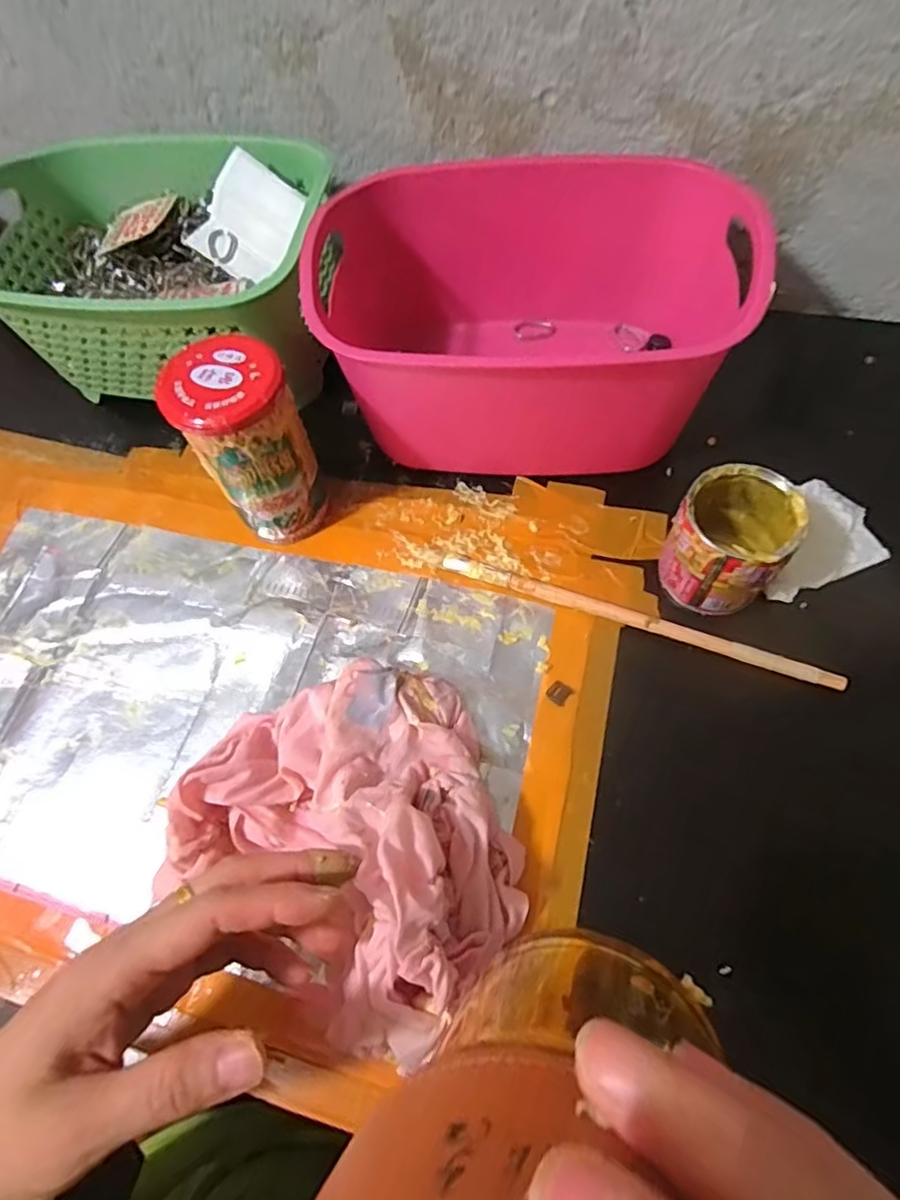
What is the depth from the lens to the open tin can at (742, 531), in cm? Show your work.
Opposite edges: (763, 468), (703, 616)
Real size across the view ≈ 9.5 cm
Size in the image = √((763 - 703)² + (616 - 468)²) = 160 px
Focal length ≈ 600 px
Depth = focal length × real size / size in the image = 600 × 9.5 / 160 = 35.6 cm
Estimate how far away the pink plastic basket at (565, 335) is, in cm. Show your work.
Opposite edges: (298, 299), (773, 299)
Real size across the view ≈ 32.8 cm
Size in the image = 773 - 298 = 475 px
Depth = focal length × real size / size in the image = 600 × 32.8 / 475 = 41.4 cm
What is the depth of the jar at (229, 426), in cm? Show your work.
Opposite edges: (186, 346), (321, 522)
Real size across the view ≈ 14.0 cm
Size in the image = √((321 - 186)² + (522 - 346)²) = 222 px
Depth = focal length × real size / size in the image = 600 × 14.0 / 222 = 37.8 cm
